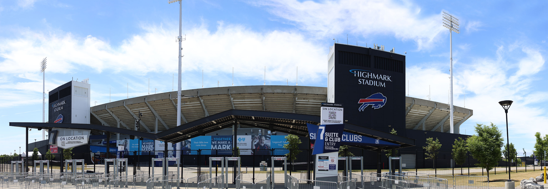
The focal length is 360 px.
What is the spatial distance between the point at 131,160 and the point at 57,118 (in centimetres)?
2389

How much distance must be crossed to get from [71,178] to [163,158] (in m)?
7.12

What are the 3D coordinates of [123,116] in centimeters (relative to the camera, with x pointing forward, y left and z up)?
(6169, 2556, -379)

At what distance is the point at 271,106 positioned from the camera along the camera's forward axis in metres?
53.2

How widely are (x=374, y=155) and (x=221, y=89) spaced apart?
2195cm

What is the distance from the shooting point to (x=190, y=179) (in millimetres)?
23344

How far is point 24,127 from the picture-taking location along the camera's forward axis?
85.8 ft

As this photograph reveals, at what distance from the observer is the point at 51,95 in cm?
7269

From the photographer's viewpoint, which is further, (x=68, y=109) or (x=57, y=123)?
(x=68, y=109)

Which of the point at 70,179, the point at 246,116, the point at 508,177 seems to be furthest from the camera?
the point at 508,177

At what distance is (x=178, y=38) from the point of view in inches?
1721

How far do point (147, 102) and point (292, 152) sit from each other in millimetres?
26501

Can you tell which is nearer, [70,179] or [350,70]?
[70,179]

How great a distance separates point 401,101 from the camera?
156 ft

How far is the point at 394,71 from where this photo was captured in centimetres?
4706

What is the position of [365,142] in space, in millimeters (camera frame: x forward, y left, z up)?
(20797, -5245, -2736)

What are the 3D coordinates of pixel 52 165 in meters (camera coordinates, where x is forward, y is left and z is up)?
(63.06, 38.30, -12.36)

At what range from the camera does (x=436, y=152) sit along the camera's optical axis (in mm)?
49000

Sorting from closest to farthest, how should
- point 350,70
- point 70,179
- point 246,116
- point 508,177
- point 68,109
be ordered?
point 246,116 → point 70,179 → point 508,177 → point 350,70 → point 68,109

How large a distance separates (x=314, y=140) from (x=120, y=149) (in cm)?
4676

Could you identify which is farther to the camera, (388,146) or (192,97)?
(192,97)

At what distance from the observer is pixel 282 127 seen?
75.1 feet

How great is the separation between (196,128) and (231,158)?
415 cm
